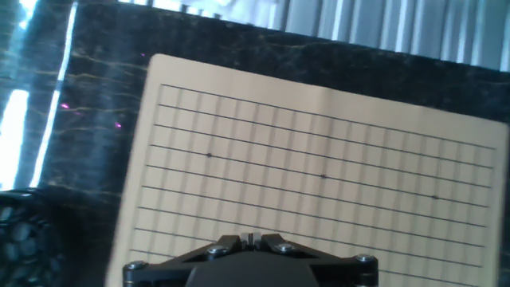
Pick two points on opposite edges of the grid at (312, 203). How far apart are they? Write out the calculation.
Actual size ≈ 40.4 cm
Edge pixels: (143, 172), (483, 235)
Size in pixels = √((483 − 143)² + (235 − 172)²) = 346 px
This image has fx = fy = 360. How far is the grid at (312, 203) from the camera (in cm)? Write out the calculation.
Distance = focal length × actual size ÷ size in pixels = 360 × 40.4 ÷ 346 = 42.0 cm
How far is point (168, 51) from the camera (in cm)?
42.7
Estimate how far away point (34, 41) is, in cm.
42.1
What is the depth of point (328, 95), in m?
0.43
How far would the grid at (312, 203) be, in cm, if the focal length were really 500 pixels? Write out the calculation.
Distance = focal length × actual size ÷ size in pixels = 500 × 40.4 ÷ 346 = 58.4 cm
